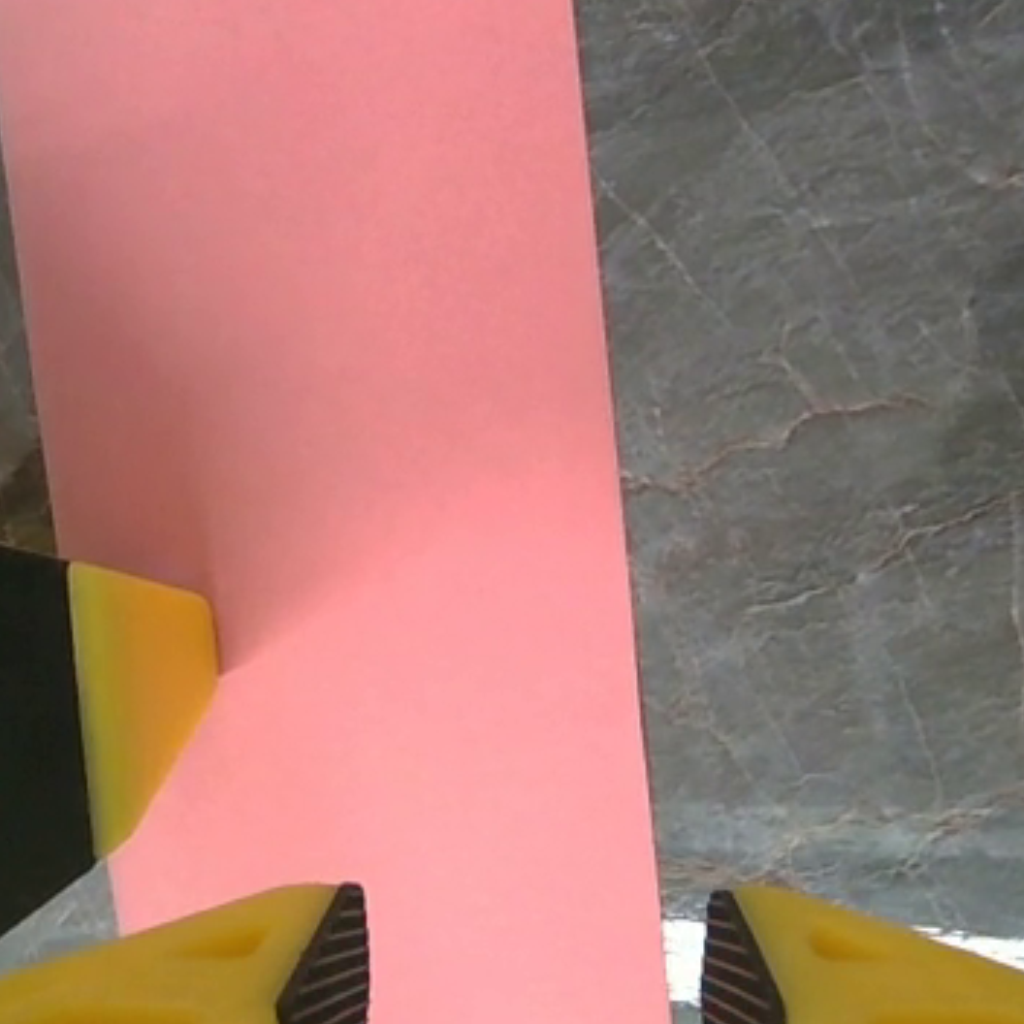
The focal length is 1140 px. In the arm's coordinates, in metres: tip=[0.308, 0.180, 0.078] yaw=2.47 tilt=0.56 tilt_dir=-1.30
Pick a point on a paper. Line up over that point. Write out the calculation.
Paper: pixel (283, 71)
Going straight down, the gripper lands at: (753, 715)
Offset right in the picture: about -0.071 m
Offset up in the picture: about 0.088 m
Picture right, in the arm's axes = (cos(yaw), sin(yaw)) = (cos(2.47), sin(2.47)) = (-0.783, 0.622)
Picture up, in the arm's axes = (-sin(yaw), cos(yaw)) = (-0.622, -0.783)
Move = offset right * picture right + offset up * picture up = -0.071 * (-0.783, 0.622) + 0.088 * (-0.622, -0.783) = (0.001, -0.113) m
Target = tip + move = (0.308, 0.180) + (0.001, -0.113) = (0.309, 0.067) m
Length of the move = sqrt(0.001^2 + (-0.113)^2) = 0.113 m
Lined up to begin with (within 0.02 m)? 0.113 >= 0.02, so no
